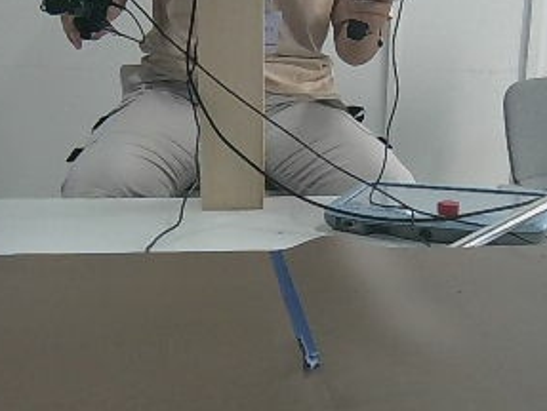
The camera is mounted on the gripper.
**Question:** How far back is the spot at pixel (243, 155) relative to the spot at pixel (382, 328), as seen by the camera?
**Answer:** 0.69 metres

**Question:** how far away is the spot at pixel (79, 318) from the camera in this shot
**Answer:** 0.56 metres

**Question:** Out of the spot at pixel (288, 134) and the spot at pixel (212, 191), which is closer in?
**Answer:** The spot at pixel (212, 191)

